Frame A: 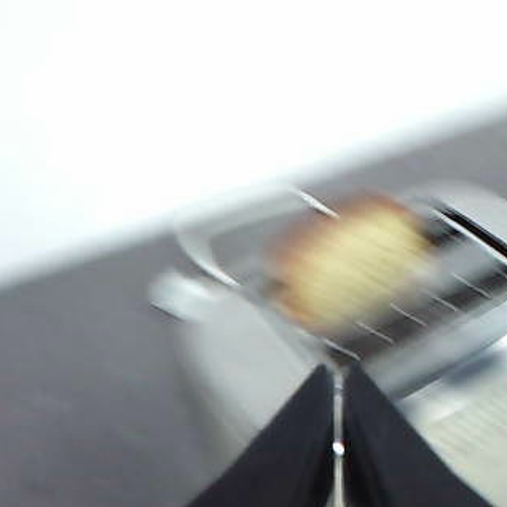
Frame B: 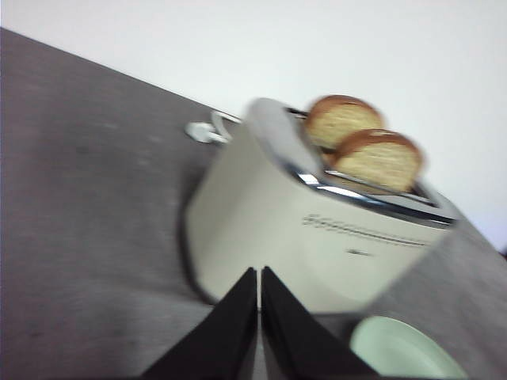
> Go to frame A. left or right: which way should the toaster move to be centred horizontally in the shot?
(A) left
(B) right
A
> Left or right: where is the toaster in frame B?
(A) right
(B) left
A
